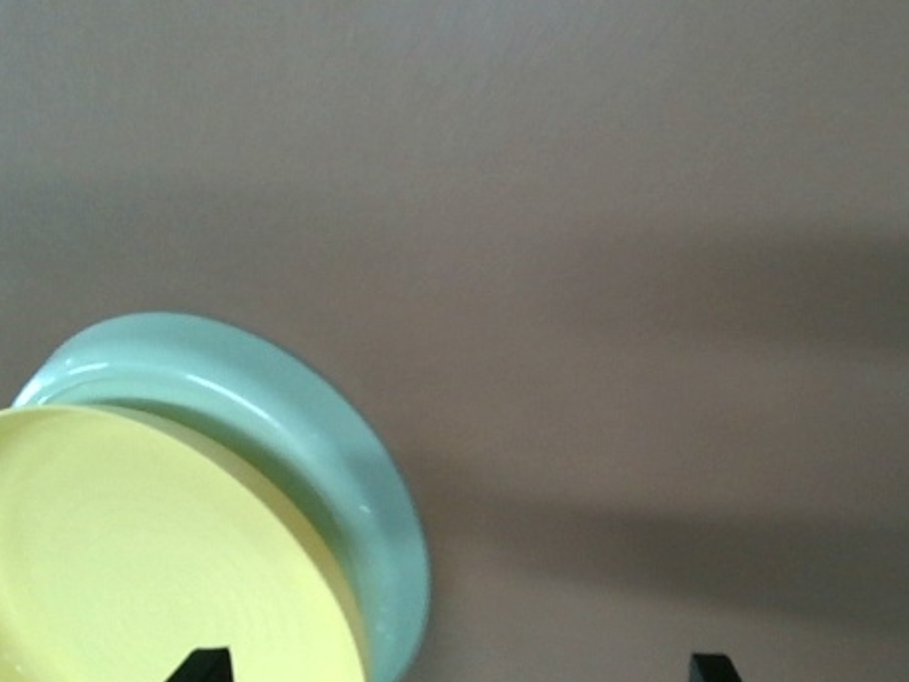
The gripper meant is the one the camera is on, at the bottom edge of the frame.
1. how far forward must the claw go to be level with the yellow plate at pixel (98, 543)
12.2 centimetres.
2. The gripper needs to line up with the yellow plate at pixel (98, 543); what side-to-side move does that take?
14.5 centimetres left.
